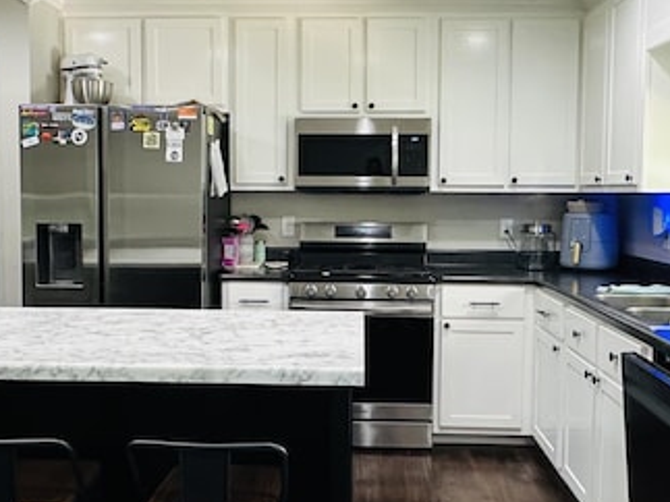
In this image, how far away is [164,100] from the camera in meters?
3.93

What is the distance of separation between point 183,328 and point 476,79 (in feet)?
8.37

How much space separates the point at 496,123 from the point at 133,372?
2904mm

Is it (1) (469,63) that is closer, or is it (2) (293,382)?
(2) (293,382)

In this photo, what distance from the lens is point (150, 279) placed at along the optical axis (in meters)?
3.52

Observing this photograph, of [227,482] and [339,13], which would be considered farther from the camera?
[339,13]

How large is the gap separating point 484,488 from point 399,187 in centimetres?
162

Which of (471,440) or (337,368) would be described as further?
(471,440)

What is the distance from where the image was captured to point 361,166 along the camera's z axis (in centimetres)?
387

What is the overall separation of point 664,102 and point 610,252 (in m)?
1.22

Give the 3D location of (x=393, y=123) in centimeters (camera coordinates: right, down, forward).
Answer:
(32, -71, 383)

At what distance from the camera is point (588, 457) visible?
270 centimetres

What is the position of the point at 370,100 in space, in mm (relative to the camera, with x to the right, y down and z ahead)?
(200, -854, 3895)

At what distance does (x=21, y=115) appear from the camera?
11.4 feet

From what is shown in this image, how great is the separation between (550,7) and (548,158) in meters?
0.84

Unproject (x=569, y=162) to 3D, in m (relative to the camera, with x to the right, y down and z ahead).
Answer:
(1.32, -0.50, 3.89)

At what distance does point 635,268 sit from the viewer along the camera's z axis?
378 cm

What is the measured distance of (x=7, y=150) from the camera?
3725 mm

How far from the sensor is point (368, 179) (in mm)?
3868

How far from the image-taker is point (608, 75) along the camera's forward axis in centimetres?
342

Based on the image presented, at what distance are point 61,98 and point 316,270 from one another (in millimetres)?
1758
